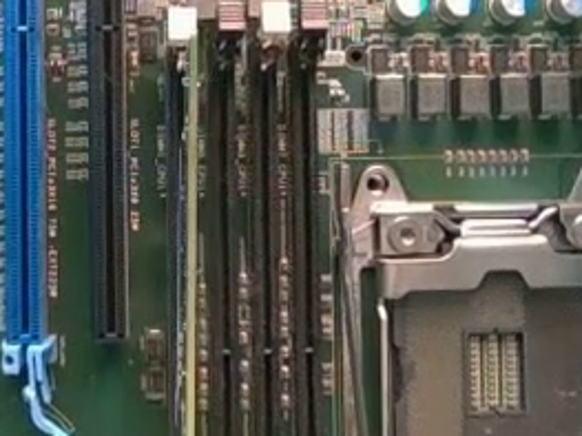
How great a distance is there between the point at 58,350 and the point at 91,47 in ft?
0.248

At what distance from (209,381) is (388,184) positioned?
0.067 meters

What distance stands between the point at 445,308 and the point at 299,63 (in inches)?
2.79

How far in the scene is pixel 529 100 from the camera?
0.759 feet

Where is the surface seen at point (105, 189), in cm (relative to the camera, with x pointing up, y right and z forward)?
(0.7, -4.5, 20.7)

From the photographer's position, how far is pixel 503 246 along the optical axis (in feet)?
0.739

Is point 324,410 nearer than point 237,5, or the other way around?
point 237,5

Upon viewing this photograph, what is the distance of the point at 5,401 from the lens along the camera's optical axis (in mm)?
212

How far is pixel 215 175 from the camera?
0.218 m

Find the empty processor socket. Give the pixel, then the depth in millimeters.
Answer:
[494, 361], 232 millimeters

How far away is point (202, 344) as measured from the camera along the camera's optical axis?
0.216m

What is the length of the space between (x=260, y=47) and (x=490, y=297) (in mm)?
85

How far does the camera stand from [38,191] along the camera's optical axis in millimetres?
204

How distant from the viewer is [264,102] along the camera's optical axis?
0.218m

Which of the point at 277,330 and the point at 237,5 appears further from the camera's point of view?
the point at 277,330

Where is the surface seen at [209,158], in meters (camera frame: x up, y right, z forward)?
(0.015, -0.021, 0.217)

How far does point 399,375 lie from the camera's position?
22.6 cm
